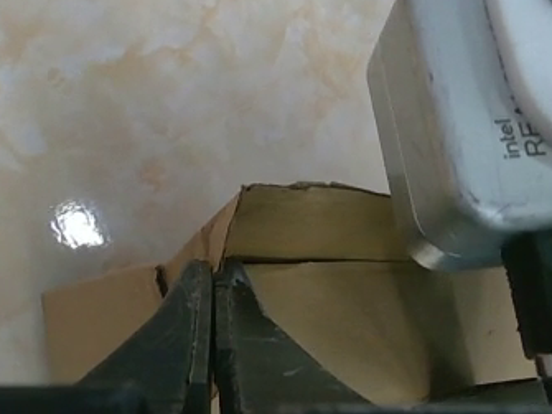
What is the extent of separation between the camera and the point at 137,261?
27.0cm

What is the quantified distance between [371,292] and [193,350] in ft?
0.36

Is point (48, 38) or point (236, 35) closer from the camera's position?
point (48, 38)

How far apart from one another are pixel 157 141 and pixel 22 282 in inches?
3.39

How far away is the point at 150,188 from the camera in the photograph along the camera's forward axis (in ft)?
0.92

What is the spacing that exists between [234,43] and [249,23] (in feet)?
0.05

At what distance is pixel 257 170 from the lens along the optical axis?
31.4 centimetres

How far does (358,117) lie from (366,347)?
195 millimetres

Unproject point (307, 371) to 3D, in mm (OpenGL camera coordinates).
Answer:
(4, -21, -85)

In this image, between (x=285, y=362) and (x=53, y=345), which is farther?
(x=53, y=345)

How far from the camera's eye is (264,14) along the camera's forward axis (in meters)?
0.33

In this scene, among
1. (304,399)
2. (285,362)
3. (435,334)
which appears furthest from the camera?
(435,334)

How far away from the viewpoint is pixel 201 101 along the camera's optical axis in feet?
0.99

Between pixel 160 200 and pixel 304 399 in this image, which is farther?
pixel 160 200

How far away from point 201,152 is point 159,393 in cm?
22.9

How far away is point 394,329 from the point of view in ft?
0.64

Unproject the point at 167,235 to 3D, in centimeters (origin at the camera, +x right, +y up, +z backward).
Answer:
(-4.8, -1.2, -28.0)

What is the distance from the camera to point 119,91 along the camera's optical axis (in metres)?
0.28

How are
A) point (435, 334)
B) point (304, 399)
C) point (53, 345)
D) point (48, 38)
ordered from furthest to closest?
point (48, 38)
point (53, 345)
point (435, 334)
point (304, 399)

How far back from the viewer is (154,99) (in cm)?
28.8

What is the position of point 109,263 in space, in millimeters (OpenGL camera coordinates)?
(-69, -23, -262)

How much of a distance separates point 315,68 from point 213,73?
0.07 metres

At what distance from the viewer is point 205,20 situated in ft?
1.02
